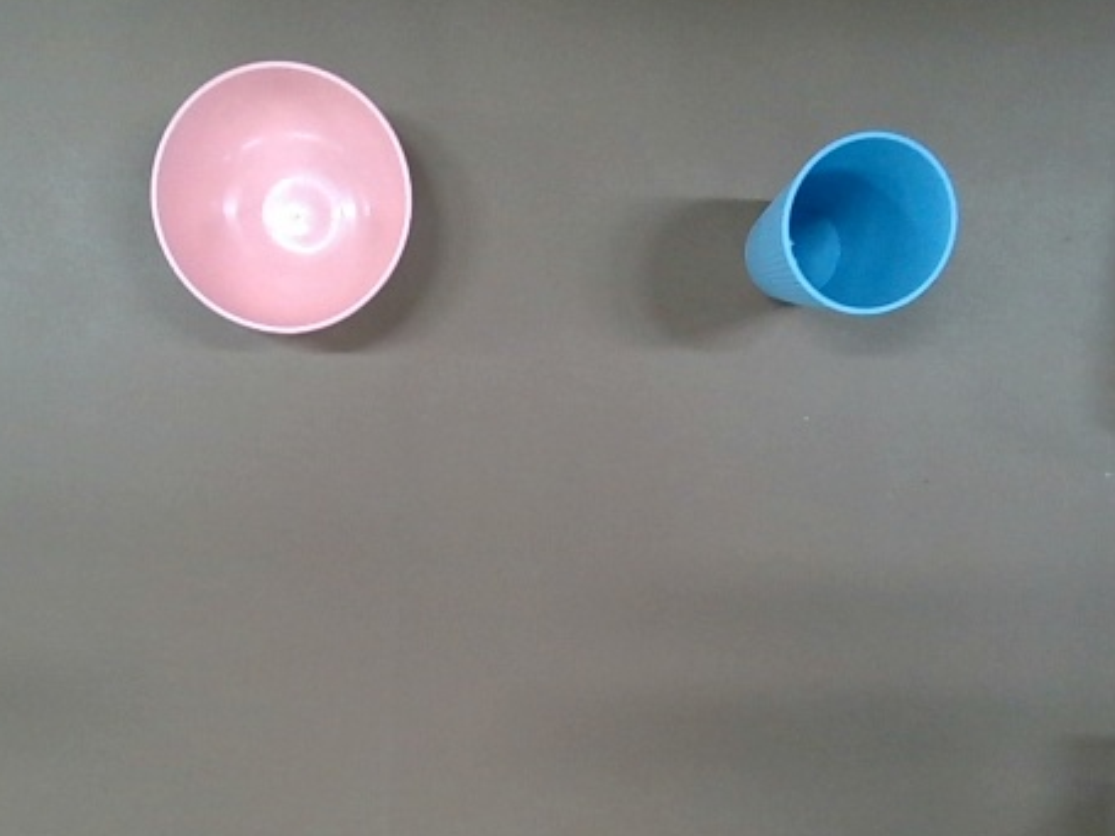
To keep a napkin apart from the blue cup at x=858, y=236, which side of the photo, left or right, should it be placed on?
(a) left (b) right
a
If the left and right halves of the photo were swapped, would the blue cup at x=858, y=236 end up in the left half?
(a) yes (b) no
a
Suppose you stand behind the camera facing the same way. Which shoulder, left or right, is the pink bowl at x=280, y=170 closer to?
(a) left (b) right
a
